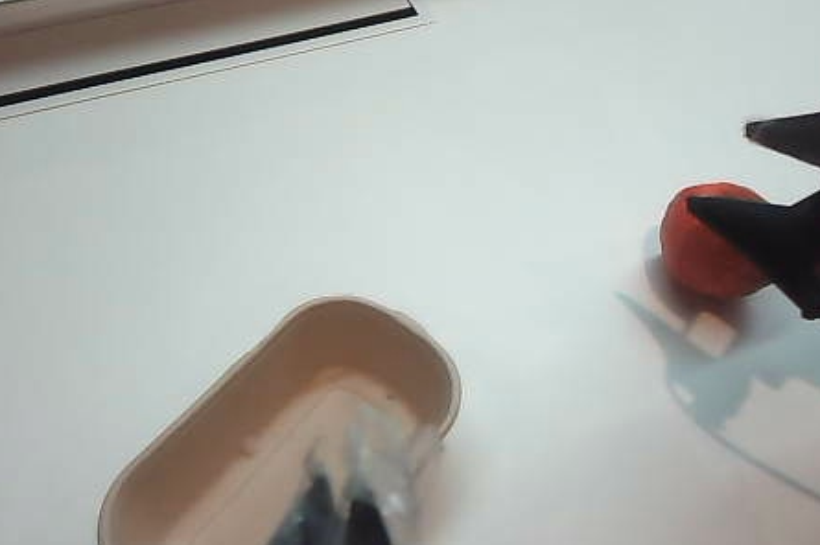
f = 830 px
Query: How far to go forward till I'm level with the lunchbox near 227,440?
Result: 26.3 cm.
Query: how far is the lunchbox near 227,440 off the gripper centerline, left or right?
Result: 9.6 cm left.
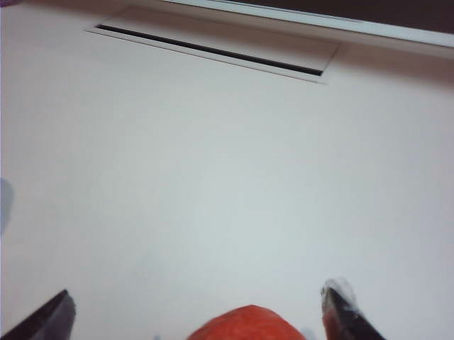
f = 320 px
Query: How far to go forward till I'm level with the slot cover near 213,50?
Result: 43.8 cm.
